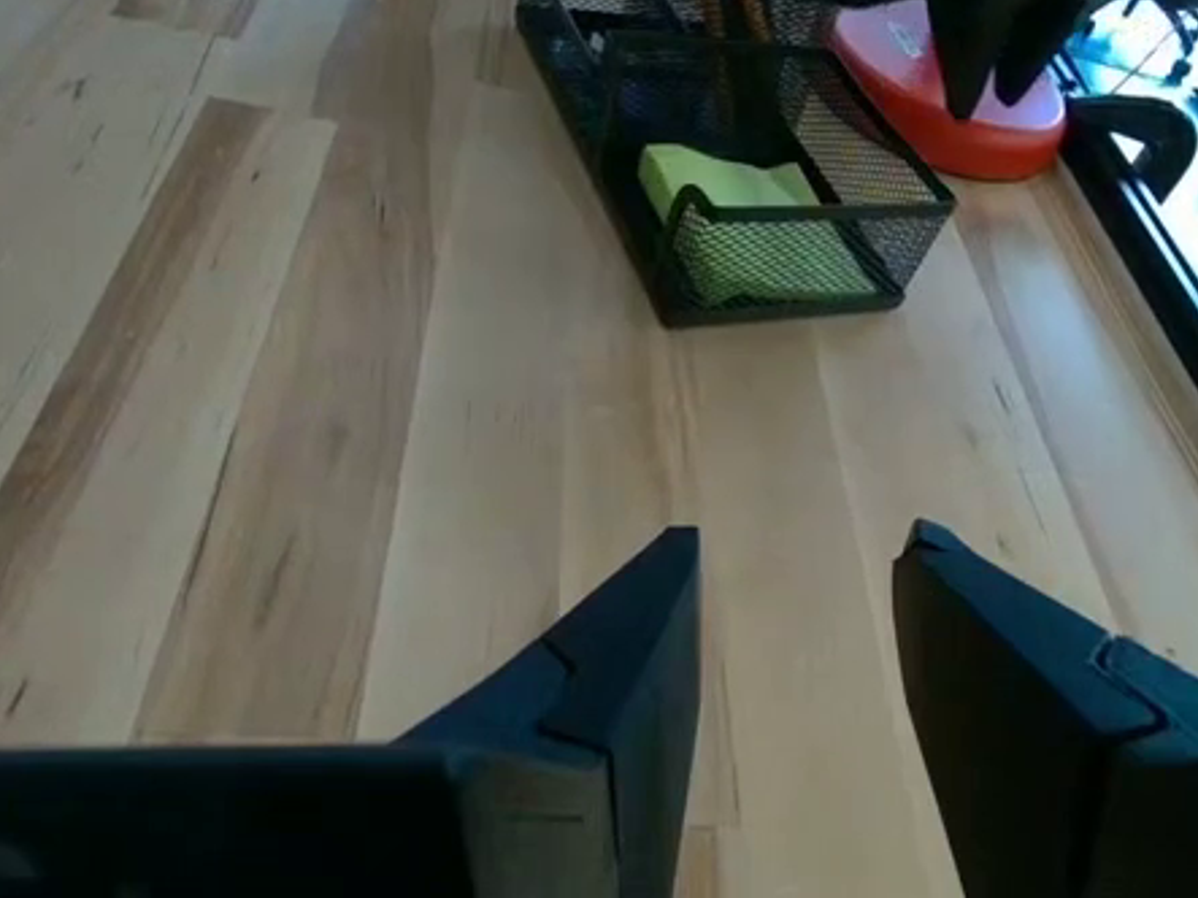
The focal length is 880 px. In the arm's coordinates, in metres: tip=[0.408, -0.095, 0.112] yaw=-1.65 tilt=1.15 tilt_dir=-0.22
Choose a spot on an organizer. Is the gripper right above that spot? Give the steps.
Organizer: pixel (761, 104)
Where the gripper would land: (613, 863)
Offset right in the image ≈ 0.029 m
Offset up in the image ≈ 0.296 m
Image right, in the arm's axes = (cos(yaw), sin(yaw)) = (cos(-1.65), sin(-1.65)) = (-0.079, -0.997)
Image up, in the arm's axes = (-sin(yaw), cos(yaw)) = (0.997, -0.079)
Move = offset right · image right + offset up · image up = 0.029 · (-0.079, -0.997) + 0.296 · (0.997, -0.079) = (0.293, -0.052) m
Goal = tip + move = (0.408, -0.095) + (0.293, -0.052) = (0.701, -0.147) m
Distance to move = √(0.293² + (-0.052)²) = 0.298 m
Lined up (within 0.02 m)? 0.298 ≥ 0.02, so no
